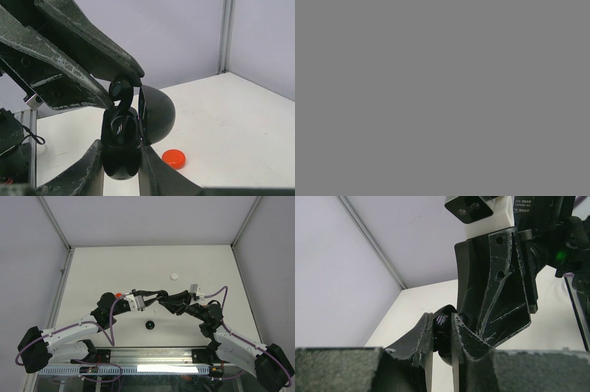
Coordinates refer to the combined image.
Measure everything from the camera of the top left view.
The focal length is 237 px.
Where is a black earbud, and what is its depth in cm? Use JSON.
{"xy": [122, 89], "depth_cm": 12.3}
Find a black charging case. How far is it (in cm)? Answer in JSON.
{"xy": [121, 158], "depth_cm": 11.9}
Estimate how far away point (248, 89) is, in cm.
73.7
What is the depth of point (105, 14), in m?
0.723
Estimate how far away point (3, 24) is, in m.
0.136
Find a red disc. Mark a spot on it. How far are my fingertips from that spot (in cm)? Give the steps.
Where the fingertips would meet: pixel (122, 145), depth ≈ 14.9 cm
Red disc: pixel (173, 158), depth ≈ 48.5 cm
Forward = object depth − fingertip depth = 48.5 − 14.9 = 33.6 cm
Right of the fingertips ≈ 10.2 cm
Down from the fingertips ≈ 6.8 cm
Total distance = √(forward² + right² + down²) = √(33.6² + 10.2² + 6.8²) = 35.8 cm
